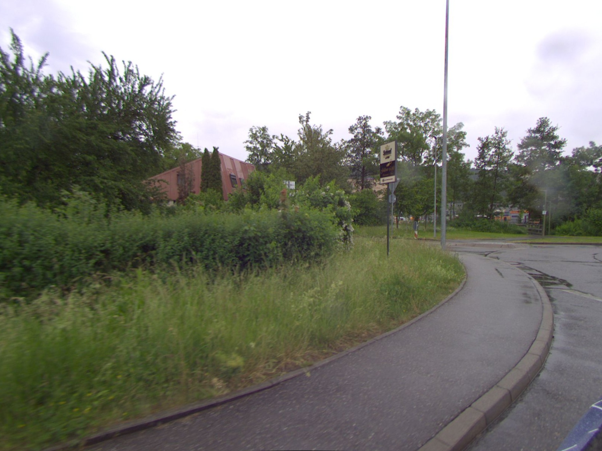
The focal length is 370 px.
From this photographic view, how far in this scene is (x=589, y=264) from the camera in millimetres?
10879

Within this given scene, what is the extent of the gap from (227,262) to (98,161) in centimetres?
1222

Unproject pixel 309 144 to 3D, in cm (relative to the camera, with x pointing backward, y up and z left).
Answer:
(-1582, 330, -36)

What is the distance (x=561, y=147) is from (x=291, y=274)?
61.9m

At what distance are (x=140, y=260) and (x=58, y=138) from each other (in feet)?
37.6

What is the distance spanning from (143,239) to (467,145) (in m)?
49.2

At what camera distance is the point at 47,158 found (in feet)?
46.8

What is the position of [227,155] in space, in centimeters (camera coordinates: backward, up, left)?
(-4024, 726, 792)

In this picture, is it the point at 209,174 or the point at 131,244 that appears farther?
the point at 209,174

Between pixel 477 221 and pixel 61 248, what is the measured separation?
158ft

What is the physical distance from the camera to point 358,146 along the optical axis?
60.4 metres

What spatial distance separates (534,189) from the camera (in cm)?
5483

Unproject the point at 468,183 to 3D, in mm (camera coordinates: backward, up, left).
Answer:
(-59156, 6351, -26584)

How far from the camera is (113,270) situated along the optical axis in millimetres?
4736

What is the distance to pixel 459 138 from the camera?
154ft

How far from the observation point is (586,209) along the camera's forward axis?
142 ft

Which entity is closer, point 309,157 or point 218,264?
point 218,264

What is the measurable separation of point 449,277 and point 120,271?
234 inches

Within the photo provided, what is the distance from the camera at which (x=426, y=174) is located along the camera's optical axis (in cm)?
4417

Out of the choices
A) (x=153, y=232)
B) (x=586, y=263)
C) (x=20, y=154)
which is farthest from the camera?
(x=20, y=154)

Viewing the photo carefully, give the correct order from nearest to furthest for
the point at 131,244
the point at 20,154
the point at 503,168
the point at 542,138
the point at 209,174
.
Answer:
the point at 131,244, the point at 20,154, the point at 209,174, the point at 503,168, the point at 542,138

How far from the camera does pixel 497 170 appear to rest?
47515 millimetres

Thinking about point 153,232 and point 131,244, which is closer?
point 131,244
